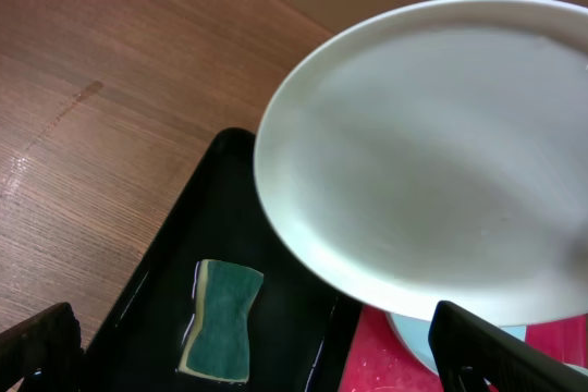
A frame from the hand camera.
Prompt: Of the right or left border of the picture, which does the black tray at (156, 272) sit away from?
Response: right

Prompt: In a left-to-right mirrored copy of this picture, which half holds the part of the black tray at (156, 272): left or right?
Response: right

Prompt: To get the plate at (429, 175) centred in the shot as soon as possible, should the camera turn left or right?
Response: right

